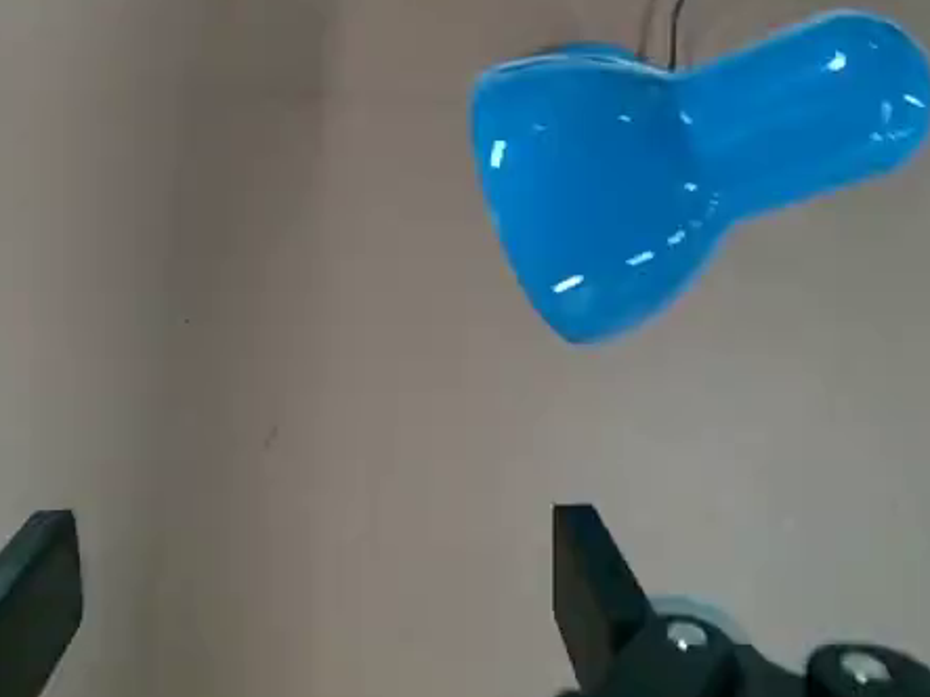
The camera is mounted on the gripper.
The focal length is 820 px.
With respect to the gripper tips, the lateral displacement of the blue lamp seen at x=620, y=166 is 8.8 cm right.
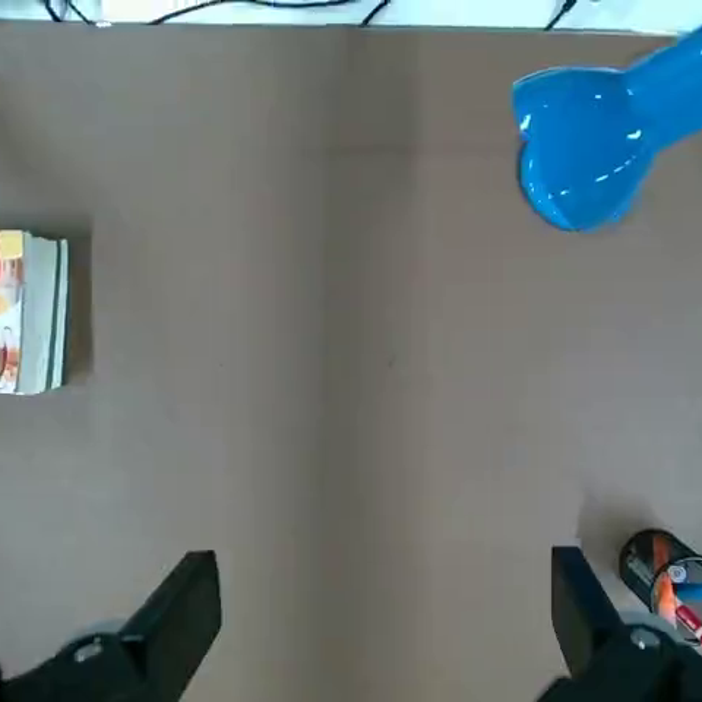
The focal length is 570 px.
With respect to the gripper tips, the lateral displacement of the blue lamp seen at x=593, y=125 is 11.0 cm right.
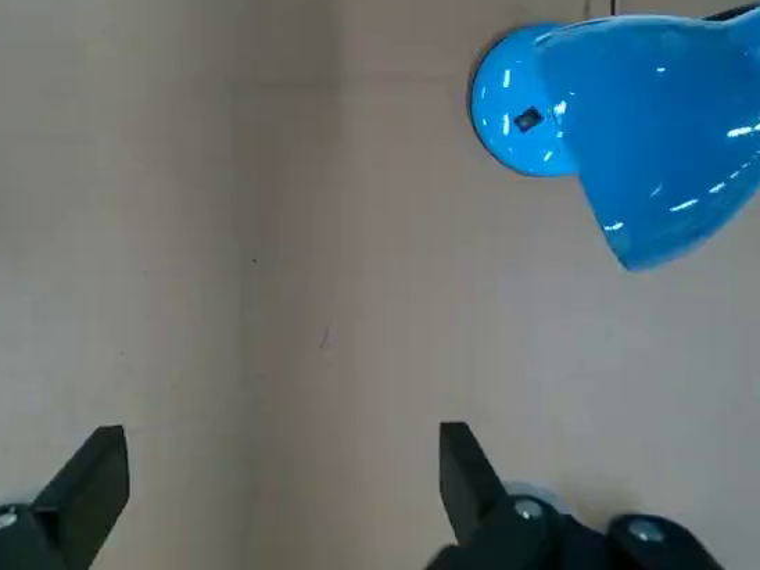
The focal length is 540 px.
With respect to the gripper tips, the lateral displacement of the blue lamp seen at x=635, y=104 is 12.0 cm right.
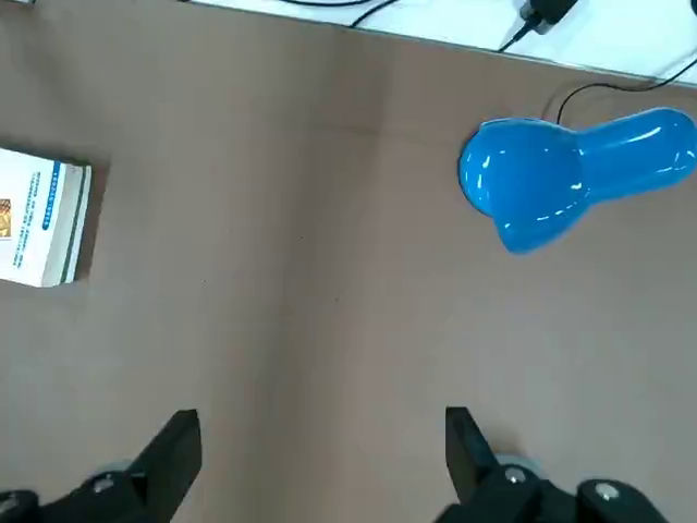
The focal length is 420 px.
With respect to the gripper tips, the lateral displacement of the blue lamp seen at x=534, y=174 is 13.6 cm right.
